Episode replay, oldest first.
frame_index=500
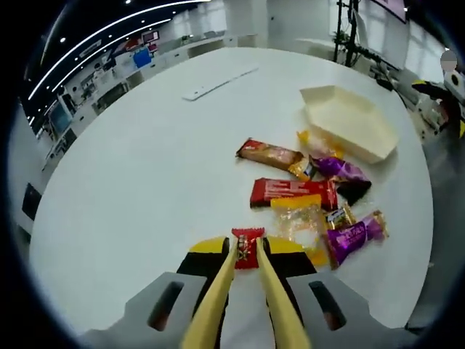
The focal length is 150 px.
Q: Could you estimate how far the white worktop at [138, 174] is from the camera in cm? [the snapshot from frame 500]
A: It's about 20.7 centimetres away.
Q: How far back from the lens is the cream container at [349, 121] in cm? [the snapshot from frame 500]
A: I'd say 23.2 centimetres.
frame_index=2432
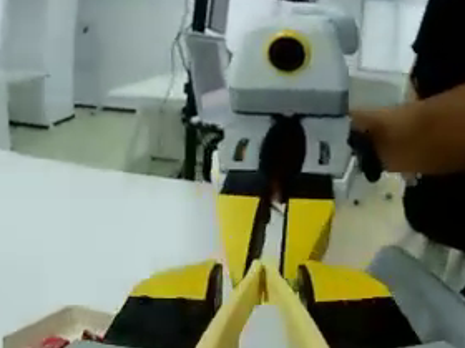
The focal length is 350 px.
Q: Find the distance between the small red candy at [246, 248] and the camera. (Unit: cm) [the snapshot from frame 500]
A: The small red candy at [246, 248] sits about 12.3 centimetres away.
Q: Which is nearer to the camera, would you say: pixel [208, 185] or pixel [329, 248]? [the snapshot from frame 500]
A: Pixel [329, 248] is nearer the lens.
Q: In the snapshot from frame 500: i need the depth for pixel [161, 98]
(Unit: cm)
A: Maybe 38.3 centimetres.
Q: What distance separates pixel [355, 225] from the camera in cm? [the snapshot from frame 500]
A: About 12.0 centimetres.
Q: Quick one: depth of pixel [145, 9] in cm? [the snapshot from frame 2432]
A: Pixel [145, 9] sits about 445.0 centimetres away.
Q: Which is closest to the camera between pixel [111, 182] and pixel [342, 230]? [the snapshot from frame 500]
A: Closer: pixel [342, 230]
